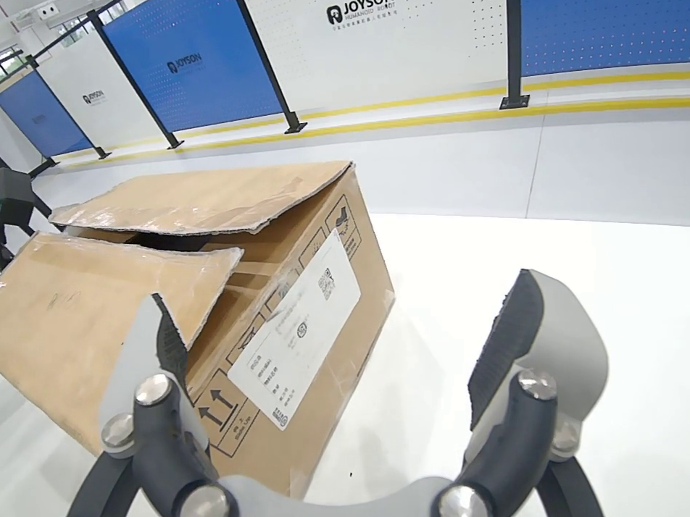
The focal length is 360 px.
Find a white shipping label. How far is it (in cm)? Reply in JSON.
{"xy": [275, 371], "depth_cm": 22.1}
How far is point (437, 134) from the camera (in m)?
1.84
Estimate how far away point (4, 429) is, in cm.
42.2
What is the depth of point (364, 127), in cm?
215.9
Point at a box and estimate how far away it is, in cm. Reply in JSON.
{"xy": [265, 265], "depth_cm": 21.8}
